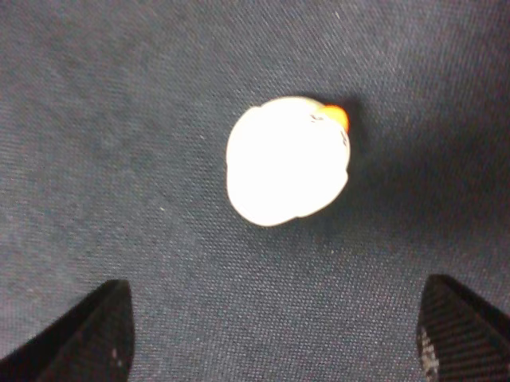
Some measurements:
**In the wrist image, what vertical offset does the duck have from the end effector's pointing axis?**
Up 2.4 cm

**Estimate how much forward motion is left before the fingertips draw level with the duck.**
4.9 cm

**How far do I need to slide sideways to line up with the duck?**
Right 0.6 cm

